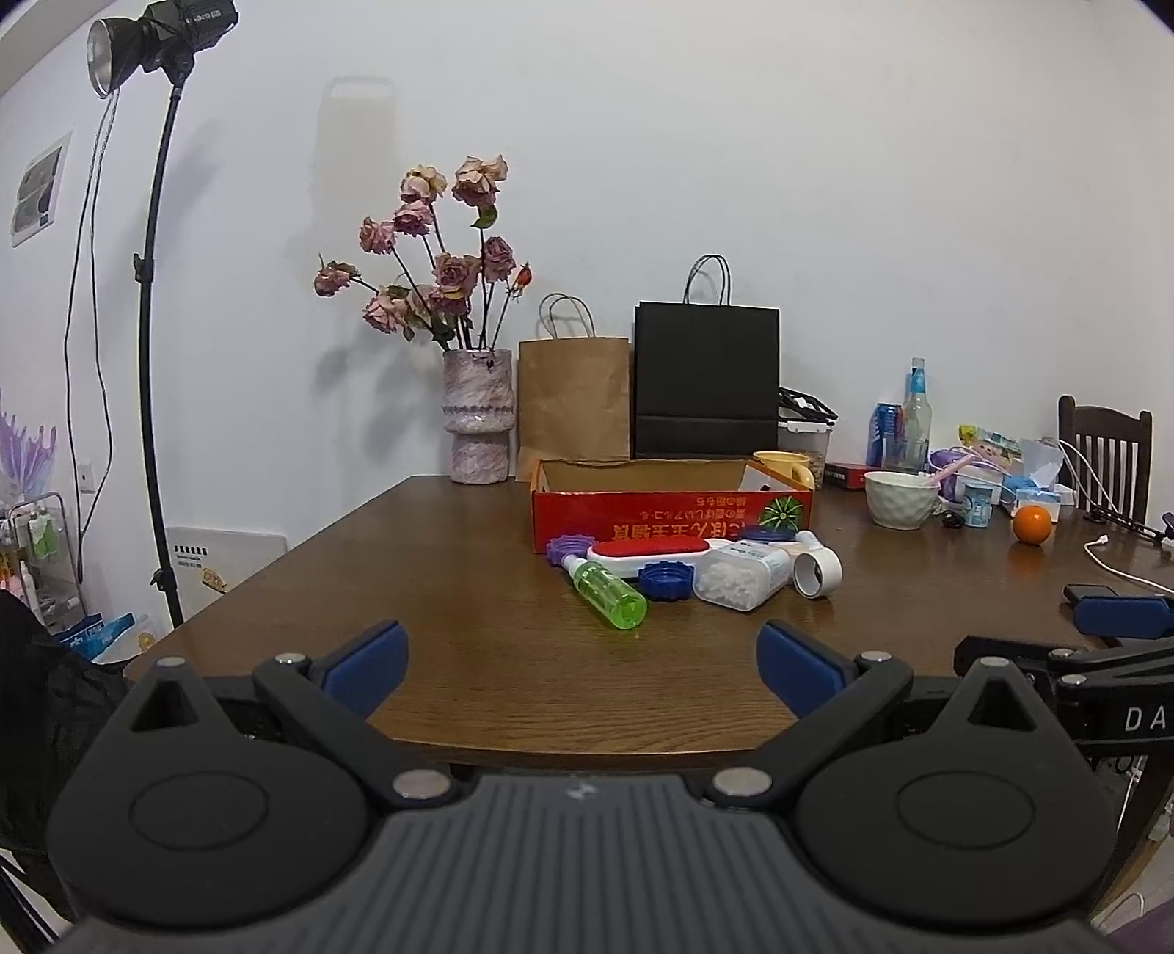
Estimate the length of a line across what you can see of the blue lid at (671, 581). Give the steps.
Real size: about 5.0 cm
Endpoints: (637, 581), (693, 581)
Size in pixels = 693 - 637 = 56 px
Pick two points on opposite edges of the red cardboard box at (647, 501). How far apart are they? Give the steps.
Real size: about 32.9 cm
Endpoints: (531, 507), (811, 493)
Size in pixels = sqrt((811 - 531)^2 + (507 - 493)^2) = 280 px
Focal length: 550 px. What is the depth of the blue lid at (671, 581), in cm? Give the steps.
Depth = focal length * real size / size in pixels = 550 * 5.0 / 56 = 49.1 cm
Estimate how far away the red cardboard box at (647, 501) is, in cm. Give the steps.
Depth = focal length * real size / size in pixels = 550 * 32.9 / 280 = 64.6 cm
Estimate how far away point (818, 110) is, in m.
0.885
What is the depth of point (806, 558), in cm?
48.4
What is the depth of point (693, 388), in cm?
92.4
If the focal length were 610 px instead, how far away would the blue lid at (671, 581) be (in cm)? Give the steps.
Depth = focal length * real size / size in pixels = 610 * 5.0 / 56 = 54.5 cm
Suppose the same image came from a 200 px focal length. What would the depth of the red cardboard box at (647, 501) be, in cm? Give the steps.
Depth = focal length * real size / size in pixels = 200 * 32.9 / 280 = 23.5 cm
